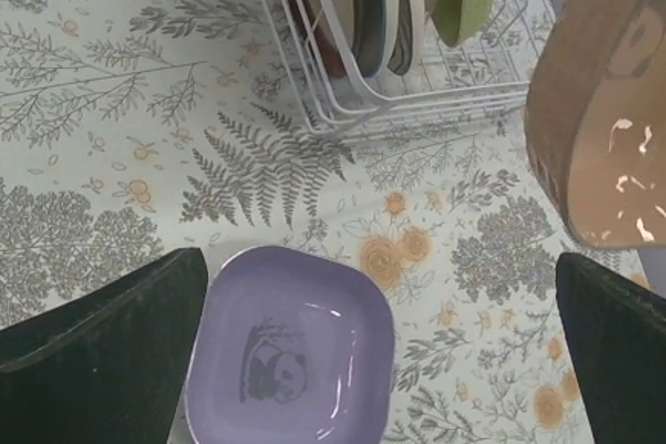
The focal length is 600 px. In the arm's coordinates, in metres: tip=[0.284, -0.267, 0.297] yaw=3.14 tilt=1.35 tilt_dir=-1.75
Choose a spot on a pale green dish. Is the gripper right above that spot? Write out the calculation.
Pale green dish: at (463, 11)
Going straight down, the gripper lands at: (102, 372)
Error right in the picture ≈ 0.164 m
Error up in the picture ≈ 0.247 m
Picture right, in the arm's axes = (cos(yaw), sin(yaw)) = (cos(3.14), sin(3.14)) = (-1.000, 0.002)
Picture up, in the arm's axes = (-sin(yaw), cos(yaw)) = (-0.002, -1.000)
Move = error right × picture right + error up × picture up = 0.164 × (-1.000, 0.002) + 0.247 × (-0.002, -1.000) = (-0.164, -0.247) m
New position = tip + move = (0.284, -0.267) + (-0.164, -0.247) = (0.120, -0.514) m
Length of the move = √((-0.164)² + (-0.247)²) = 0.296 m
Lined up (within 0.02 m)? 0.296 ≥ 0.02, so no
